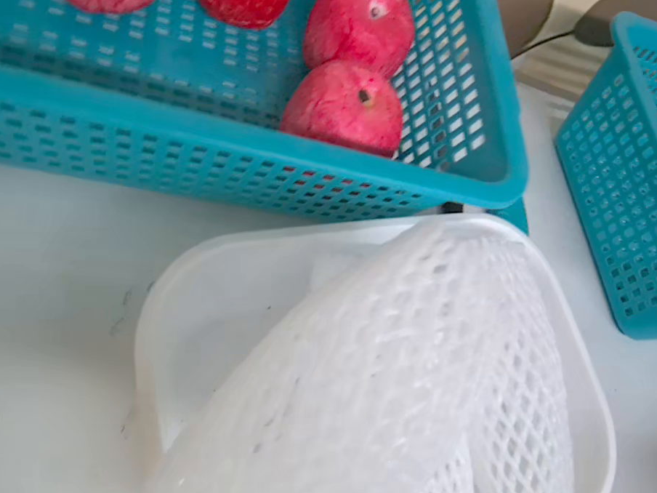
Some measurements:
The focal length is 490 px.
Point (x=570, y=343) and the fruit basket near (x=21, y=134) sit about 303 millimetres from each other.
From the viewpoint of this photo, the fruit basket near (x=21, y=134) is 217 millimetres away.
Measured point to point, point (x=380, y=225) and point (x=590, y=390) are 153 millimetres apart.
Along the camera's viewing axis, point (x=380, y=225) is 255 millimetres out.
